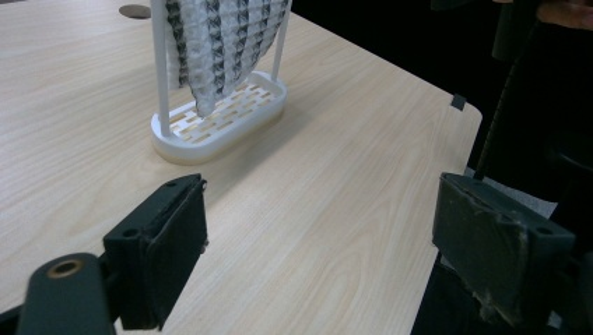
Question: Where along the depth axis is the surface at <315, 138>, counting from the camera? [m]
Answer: 0.35 m

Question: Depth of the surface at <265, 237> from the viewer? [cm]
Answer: 25 cm

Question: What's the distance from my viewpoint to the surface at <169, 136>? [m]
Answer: 0.27 m

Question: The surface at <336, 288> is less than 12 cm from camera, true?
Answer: no

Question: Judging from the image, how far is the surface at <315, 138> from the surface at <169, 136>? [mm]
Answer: 159 mm

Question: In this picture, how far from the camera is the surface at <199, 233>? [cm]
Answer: 9 cm

